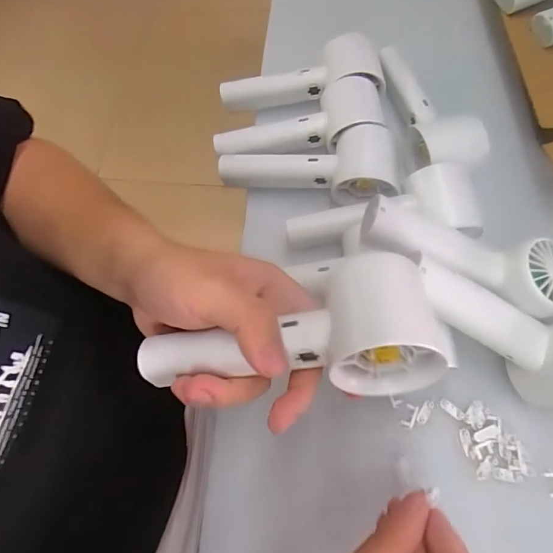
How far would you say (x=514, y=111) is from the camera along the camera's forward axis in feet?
1.166

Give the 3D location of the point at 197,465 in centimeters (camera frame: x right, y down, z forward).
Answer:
(-8.0, 19.4, 45.9)

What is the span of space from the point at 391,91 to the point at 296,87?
9.7cm

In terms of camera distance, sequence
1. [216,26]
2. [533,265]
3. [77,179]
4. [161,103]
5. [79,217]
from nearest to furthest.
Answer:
[533,265] < [79,217] < [77,179] < [216,26] < [161,103]

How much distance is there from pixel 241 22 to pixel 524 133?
5.385 ft

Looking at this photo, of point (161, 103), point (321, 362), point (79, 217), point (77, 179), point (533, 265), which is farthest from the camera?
point (161, 103)

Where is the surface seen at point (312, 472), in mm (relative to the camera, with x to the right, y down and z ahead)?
(29, 144, 319)

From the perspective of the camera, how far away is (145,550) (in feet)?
1.309

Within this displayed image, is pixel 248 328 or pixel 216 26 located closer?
pixel 248 328

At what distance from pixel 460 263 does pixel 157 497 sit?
1.131 feet

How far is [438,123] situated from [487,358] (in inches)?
7.83

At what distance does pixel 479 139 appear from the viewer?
312mm

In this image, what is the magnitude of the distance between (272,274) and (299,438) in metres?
0.154

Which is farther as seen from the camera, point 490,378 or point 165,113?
point 165,113

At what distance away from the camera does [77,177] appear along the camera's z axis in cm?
32.1

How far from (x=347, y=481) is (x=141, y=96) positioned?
2.311m

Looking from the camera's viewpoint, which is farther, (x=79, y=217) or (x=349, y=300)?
(x=79, y=217)

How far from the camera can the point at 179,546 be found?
17.95 inches

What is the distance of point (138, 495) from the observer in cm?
38.4

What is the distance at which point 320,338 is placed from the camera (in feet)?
0.698

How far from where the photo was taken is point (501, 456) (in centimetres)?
29.1

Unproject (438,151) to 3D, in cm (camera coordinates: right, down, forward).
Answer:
(13.4, -10.3, 31.0)

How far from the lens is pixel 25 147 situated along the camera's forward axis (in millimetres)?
335
